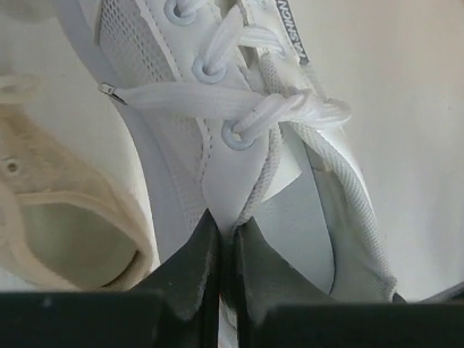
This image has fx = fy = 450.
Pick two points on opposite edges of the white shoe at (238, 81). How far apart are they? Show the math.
Actual size ≈ 6.6 cm
Opposite edges: (129, 128), (304, 53)
Size in the image = √((304 − 129)² + (128 − 53)²) = 190 px
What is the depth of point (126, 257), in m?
0.258
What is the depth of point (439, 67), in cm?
47.7
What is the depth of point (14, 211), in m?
0.212
